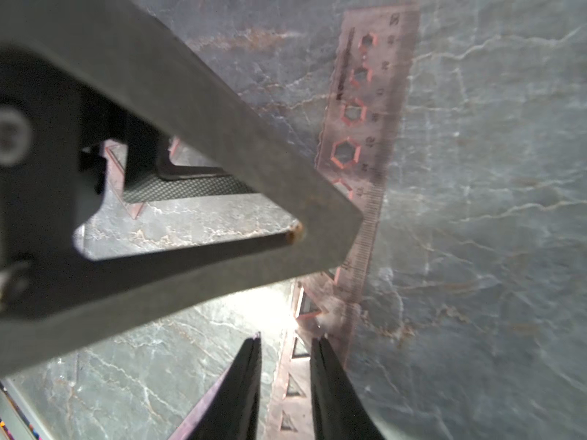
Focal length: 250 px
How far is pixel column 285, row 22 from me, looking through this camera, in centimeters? Looks like 12.1 cm.
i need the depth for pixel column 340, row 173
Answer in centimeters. I'd say 11.2 cm.
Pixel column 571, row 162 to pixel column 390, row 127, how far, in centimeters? About 5.8 cm.
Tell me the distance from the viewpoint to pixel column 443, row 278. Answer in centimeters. That's 9.8 cm.
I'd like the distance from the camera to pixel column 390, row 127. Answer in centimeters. It's about 10.4 cm away.
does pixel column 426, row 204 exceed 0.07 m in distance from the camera Yes.
